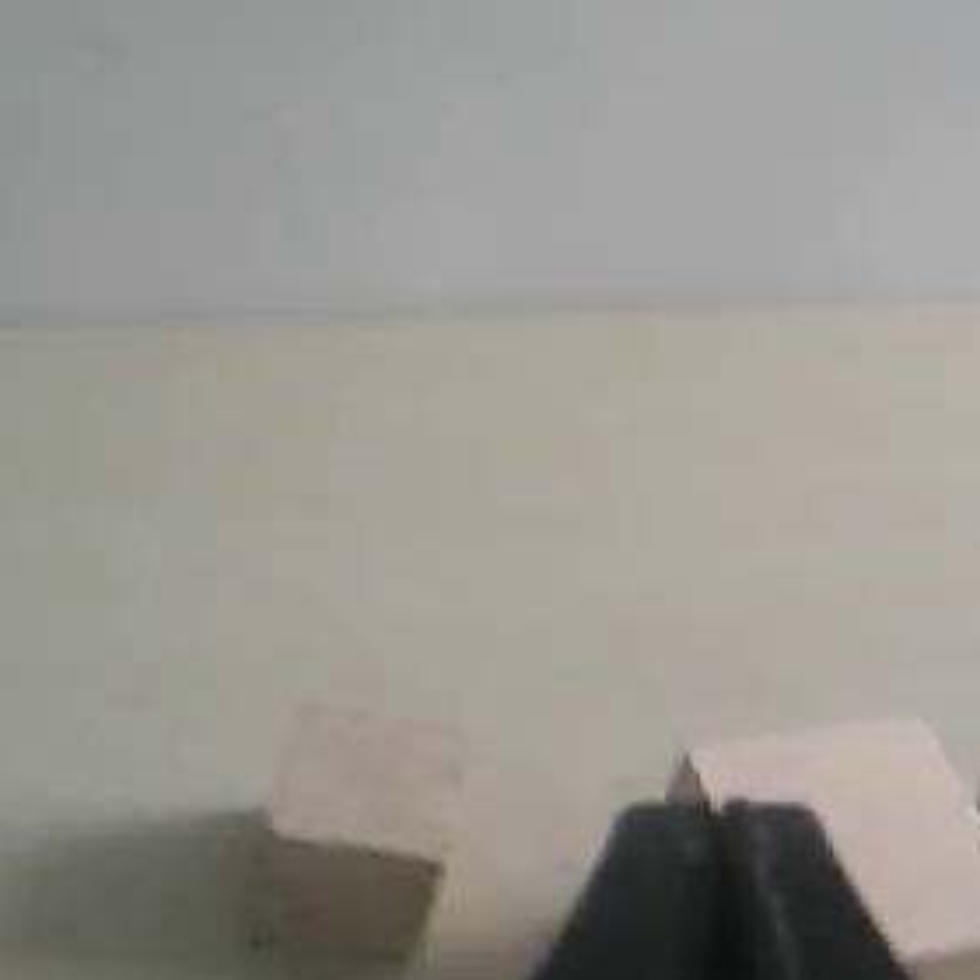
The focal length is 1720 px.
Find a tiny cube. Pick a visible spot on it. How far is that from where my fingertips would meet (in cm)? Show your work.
Where the fingertips would meet: at (737, 930), depth: about 12.0 cm
Tiny cube: at (365, 785), depth: about 48.2 cm
Forward = object depth - fingertip depth = 48.2 - 12.0 = 36.2 cm
Right of the fingertips: about -9.9 cm
Down from the fingertips: about 5.6 cm
Distance = sqrt(forward^2 + right^2 + down^2) = sqrt(36.2^2 + (-9.9)^2 + 5.6^2) = 37.9 cm
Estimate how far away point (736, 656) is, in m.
0.633
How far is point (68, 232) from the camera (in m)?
0.643
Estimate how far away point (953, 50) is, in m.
0.742
